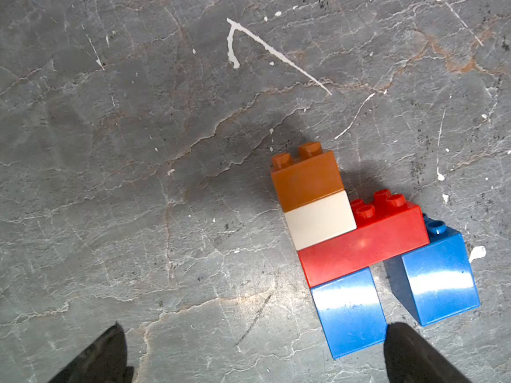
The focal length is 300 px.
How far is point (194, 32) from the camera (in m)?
0.162
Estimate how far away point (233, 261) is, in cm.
17.6
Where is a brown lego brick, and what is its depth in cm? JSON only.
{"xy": [305, 179], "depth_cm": 13.9}
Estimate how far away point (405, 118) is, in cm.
16.7
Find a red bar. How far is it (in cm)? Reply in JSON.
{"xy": [389, 232], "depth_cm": 14.3}
